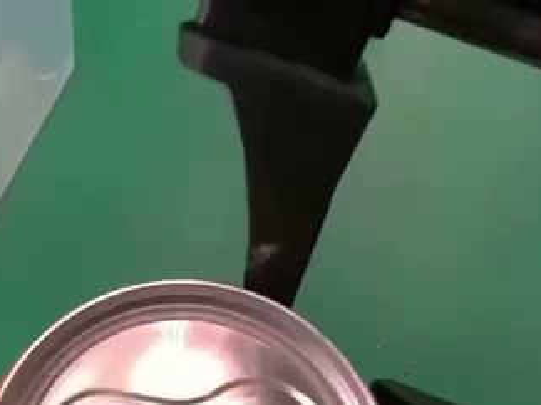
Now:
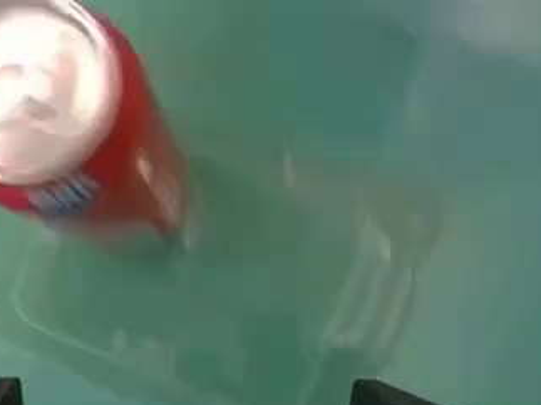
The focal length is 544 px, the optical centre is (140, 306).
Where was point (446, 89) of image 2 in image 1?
out of view
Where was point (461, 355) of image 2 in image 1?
out of view
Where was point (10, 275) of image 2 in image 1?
out of view
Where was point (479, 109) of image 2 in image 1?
out of view
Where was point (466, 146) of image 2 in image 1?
out of view
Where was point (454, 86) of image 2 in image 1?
out of view
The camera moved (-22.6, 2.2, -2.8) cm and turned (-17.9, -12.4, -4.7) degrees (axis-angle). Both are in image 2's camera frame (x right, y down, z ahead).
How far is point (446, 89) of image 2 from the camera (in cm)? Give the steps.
Same point in image 1: out of view, so can't triangulate
Depth ≈ 24.9 cm
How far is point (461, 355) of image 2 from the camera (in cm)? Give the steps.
Same point in image 1: out of view, so can't triangulate
Depth ≈ 24.0 cm
